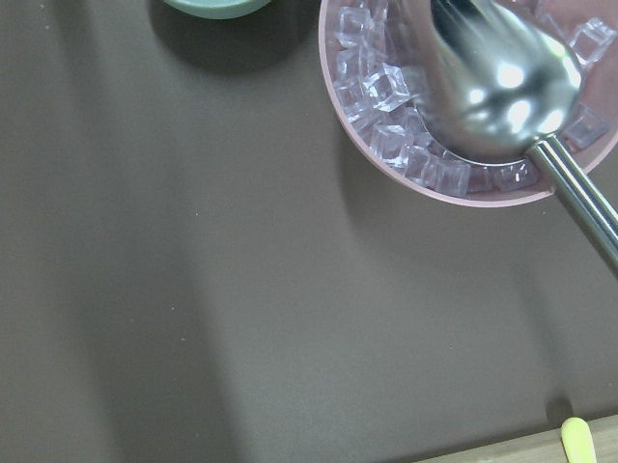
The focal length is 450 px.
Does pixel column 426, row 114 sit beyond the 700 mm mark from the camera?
No.
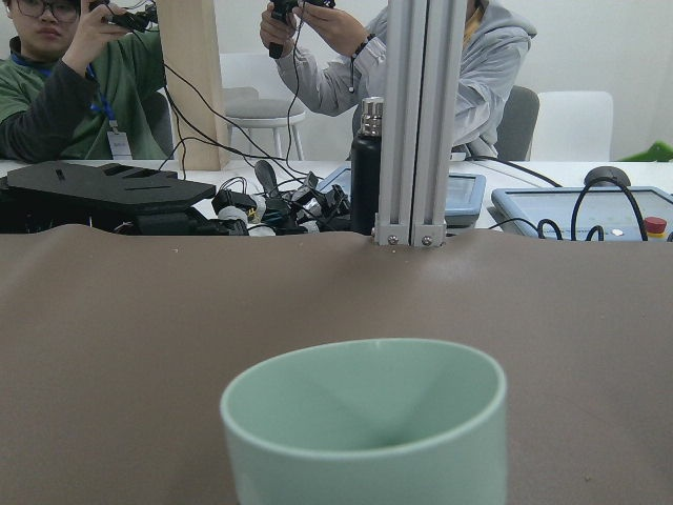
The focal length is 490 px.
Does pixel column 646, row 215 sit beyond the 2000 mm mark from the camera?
No.
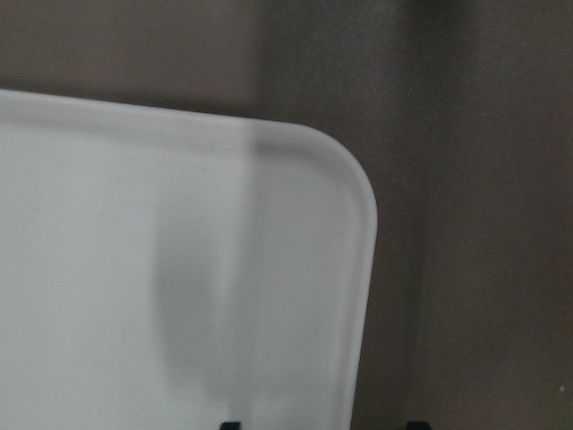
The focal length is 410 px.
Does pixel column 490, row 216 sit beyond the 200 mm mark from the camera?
No.
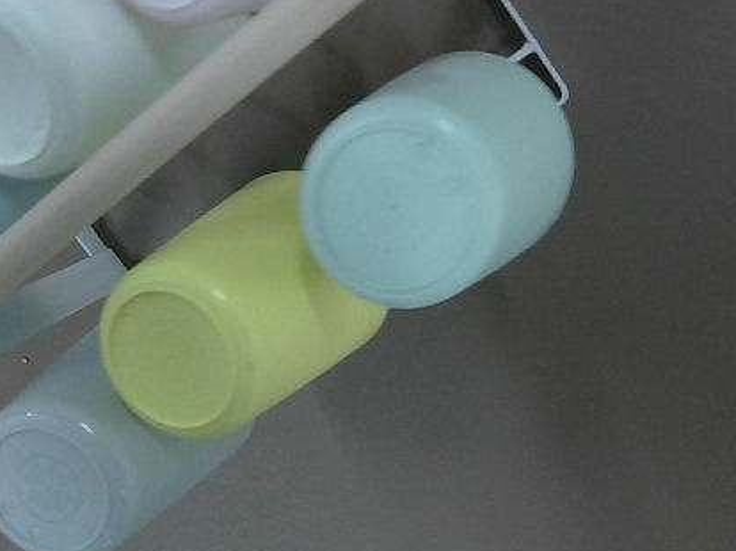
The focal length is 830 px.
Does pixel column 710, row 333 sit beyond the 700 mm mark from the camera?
No.
